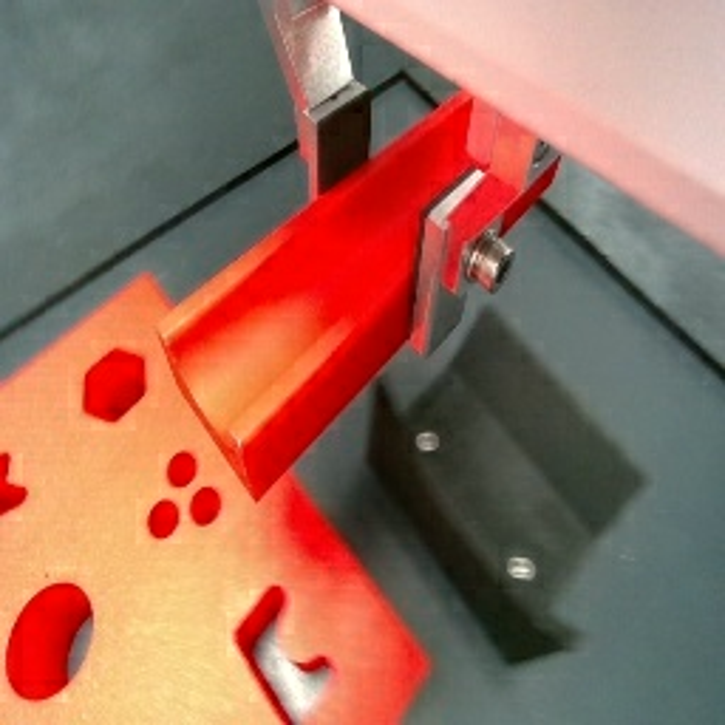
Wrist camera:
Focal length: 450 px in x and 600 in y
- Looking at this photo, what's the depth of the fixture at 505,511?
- 26.4 cm
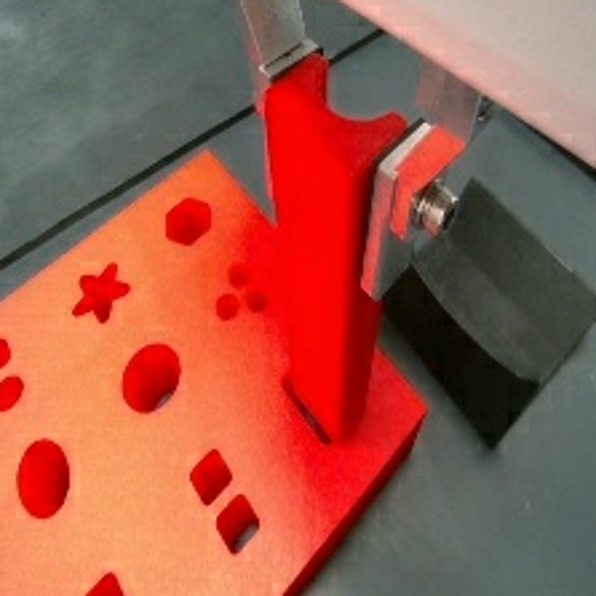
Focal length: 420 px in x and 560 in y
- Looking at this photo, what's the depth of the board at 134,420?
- 24.4 cm
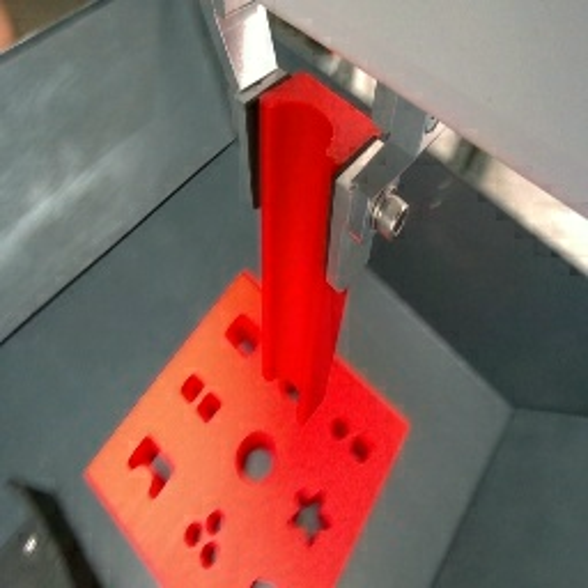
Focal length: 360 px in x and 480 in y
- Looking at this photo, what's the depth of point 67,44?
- 46.5 cm
